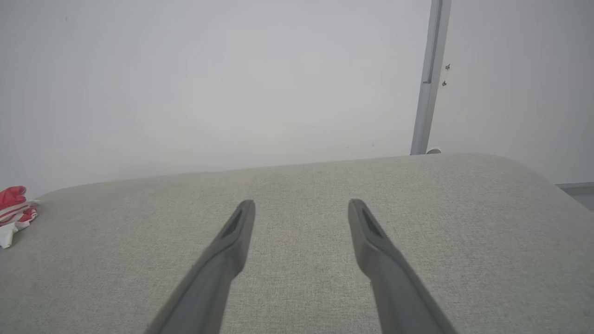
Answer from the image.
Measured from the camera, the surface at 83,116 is 58.9 cm away.
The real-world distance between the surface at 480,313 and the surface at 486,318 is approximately 0.5 cm.
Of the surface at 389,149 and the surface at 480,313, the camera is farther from the surface at 389,149.
